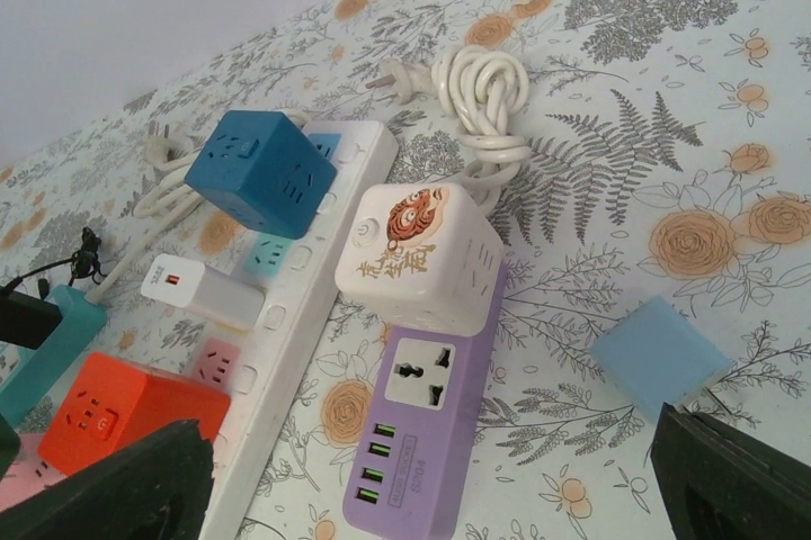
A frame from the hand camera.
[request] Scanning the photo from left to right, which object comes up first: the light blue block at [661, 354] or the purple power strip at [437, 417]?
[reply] The purple power strip
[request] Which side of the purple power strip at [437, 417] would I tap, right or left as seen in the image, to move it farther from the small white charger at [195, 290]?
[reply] Left
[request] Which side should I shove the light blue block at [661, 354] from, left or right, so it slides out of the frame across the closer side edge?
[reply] Left
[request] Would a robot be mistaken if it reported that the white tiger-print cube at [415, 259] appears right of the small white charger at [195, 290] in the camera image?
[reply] No
